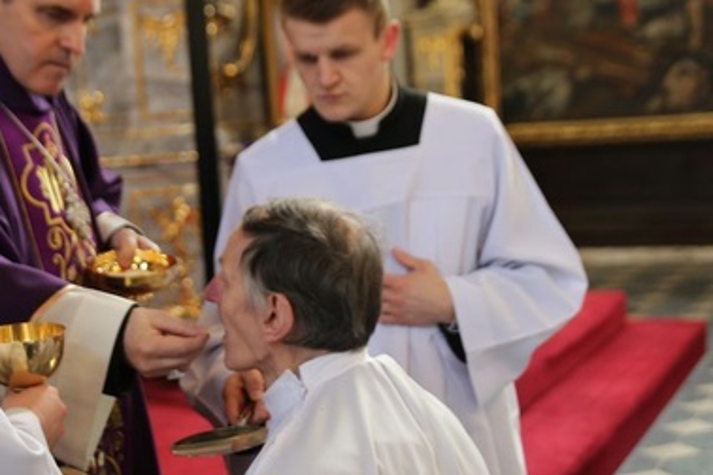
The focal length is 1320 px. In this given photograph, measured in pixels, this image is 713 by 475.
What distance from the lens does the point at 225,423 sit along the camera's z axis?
2.76 m

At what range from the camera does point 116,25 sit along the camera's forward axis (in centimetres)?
739

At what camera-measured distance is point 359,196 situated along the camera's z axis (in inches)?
121

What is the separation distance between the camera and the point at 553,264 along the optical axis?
3060 millimetres

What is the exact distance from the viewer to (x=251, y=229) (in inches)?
83.2

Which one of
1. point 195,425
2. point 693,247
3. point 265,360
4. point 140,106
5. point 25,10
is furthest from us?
point 693,247

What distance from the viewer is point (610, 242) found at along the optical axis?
14007 mm

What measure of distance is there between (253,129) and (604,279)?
4.09m

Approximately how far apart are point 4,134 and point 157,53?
15.3 ft

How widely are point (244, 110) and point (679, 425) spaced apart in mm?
4046

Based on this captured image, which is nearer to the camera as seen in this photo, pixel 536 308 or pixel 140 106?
pixel 536 308

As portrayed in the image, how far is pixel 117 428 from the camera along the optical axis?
288cm

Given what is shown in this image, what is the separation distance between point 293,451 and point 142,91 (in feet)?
18.8

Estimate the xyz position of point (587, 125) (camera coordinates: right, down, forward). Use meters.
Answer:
(2.42, -1.18, 14.13)

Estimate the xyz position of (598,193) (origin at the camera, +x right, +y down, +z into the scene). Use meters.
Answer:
(2.57, -0.47, 14.25)

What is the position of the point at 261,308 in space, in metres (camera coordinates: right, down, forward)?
(-0.15, 0.11, 2.09)

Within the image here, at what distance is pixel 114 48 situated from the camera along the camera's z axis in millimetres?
7397

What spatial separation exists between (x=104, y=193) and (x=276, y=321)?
141 centimetres

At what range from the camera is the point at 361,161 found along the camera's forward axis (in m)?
3.09

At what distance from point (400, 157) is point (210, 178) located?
4.43 ft

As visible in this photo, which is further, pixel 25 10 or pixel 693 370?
pixel 693 370

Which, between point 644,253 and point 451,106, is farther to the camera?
point 644,253

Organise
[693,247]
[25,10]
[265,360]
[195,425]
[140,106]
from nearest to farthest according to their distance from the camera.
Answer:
[265,360], [25,10], [195,425], [140,106], [693,247]
